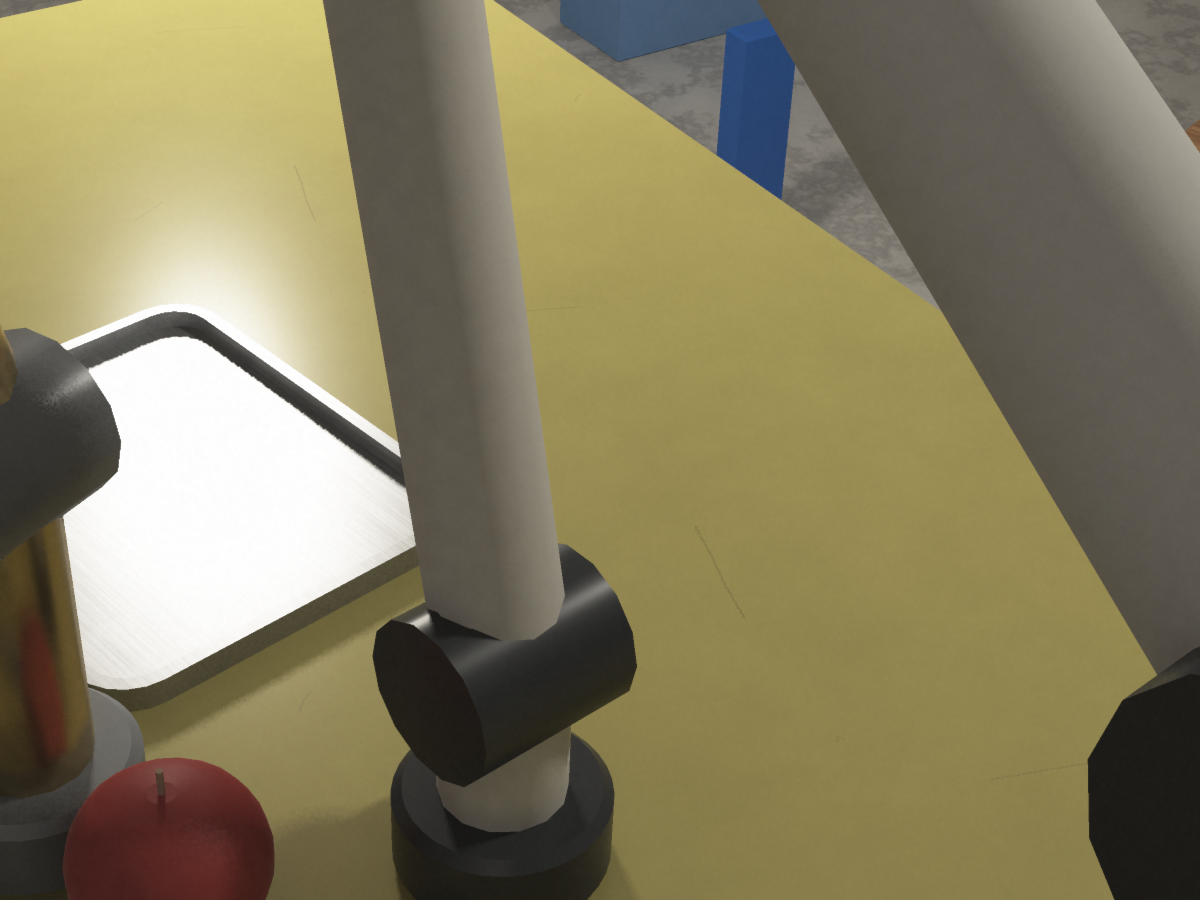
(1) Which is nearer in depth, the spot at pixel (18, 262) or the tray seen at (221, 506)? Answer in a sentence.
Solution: In the comparison between the spot at pixel (18, 262) and the tray seen at (221, 506), the closer to the camera is the tray seen at (221, 506).
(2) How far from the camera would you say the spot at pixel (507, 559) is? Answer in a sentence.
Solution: By my estimate, the spot at pixel (507, 559) is 663 millimeters from the camera.
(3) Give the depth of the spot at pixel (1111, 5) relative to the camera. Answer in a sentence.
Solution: The distance from the camera to the spot at pixel (1111, 5) is 3475 millimeters.
